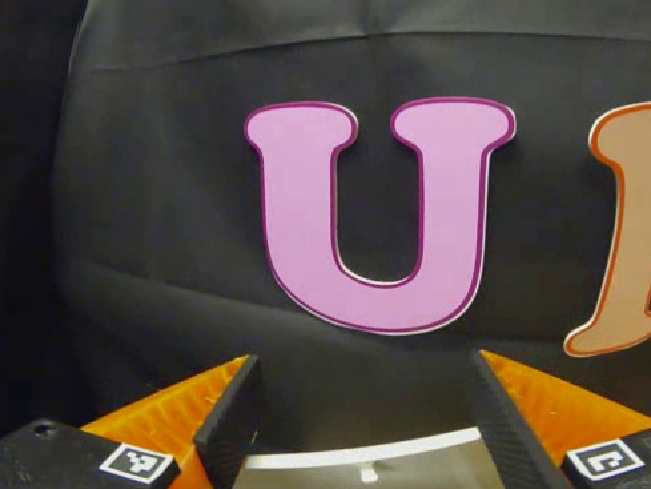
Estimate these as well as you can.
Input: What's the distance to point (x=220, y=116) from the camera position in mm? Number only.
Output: 492
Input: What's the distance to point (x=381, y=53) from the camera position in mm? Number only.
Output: 391
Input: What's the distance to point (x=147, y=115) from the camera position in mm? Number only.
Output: 540
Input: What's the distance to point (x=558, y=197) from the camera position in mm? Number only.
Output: 356
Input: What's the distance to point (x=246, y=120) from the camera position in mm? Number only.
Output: 476
